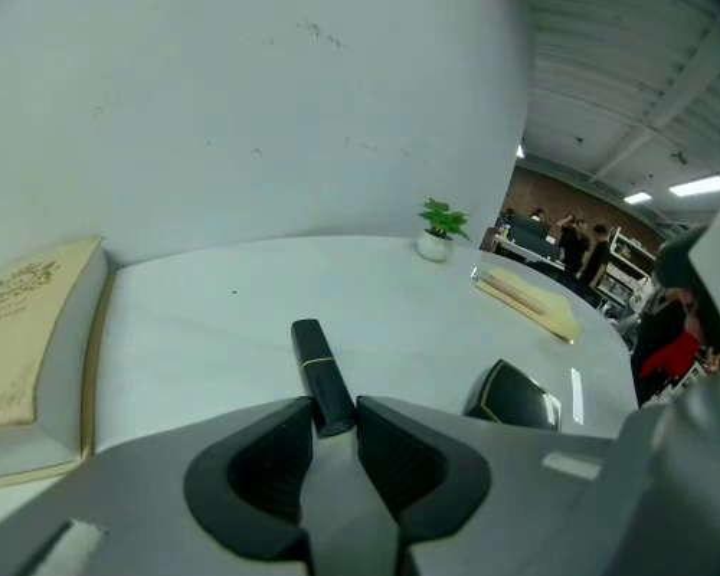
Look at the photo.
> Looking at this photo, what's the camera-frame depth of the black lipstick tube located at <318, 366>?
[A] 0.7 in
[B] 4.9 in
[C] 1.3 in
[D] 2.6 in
B
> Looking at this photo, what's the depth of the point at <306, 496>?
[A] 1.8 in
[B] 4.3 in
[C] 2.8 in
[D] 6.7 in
C
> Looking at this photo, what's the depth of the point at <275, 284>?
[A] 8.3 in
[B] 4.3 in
A
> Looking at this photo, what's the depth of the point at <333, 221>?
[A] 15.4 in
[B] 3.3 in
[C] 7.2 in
A
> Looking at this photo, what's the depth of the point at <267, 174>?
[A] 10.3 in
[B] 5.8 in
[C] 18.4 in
A
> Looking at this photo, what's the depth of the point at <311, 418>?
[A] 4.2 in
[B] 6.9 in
A
